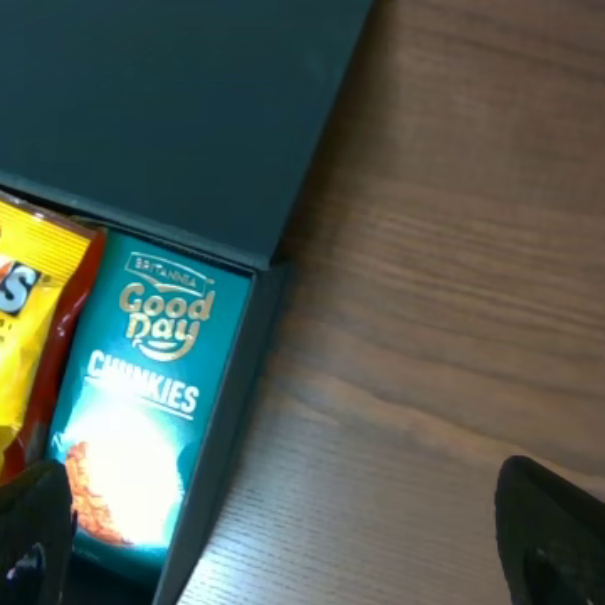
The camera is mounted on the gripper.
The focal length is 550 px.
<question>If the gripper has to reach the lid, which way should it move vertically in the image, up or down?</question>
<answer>up</answer>
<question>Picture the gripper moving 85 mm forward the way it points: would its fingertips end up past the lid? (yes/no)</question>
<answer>no</answer>
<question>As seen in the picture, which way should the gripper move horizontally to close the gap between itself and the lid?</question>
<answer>left</answer>
